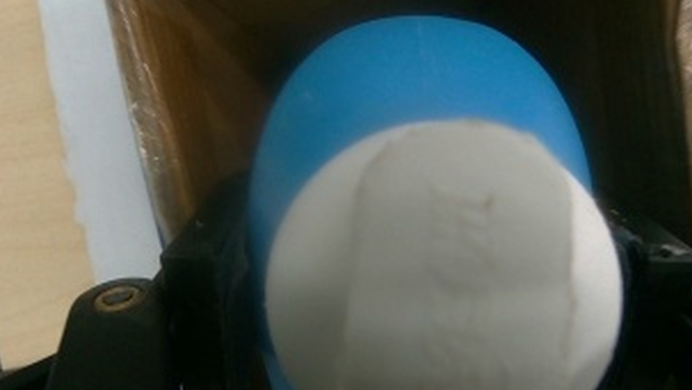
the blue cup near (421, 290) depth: 2.5 inches
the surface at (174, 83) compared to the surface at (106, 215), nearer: the surface at (174, 83)
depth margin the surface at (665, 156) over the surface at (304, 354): 0.9 inches
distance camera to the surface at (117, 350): 2.5 inches
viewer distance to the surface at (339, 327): 2.6 inches
